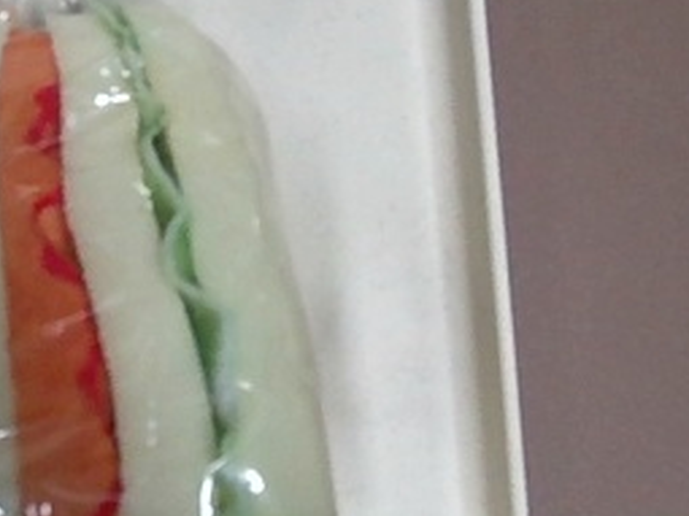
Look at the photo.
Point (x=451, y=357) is 0.0 centimeters above the table.
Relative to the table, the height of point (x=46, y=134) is 4.6 centimeters.
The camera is 20.2 centimeters above the table.
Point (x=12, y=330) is 5.8 centimeters above the table.
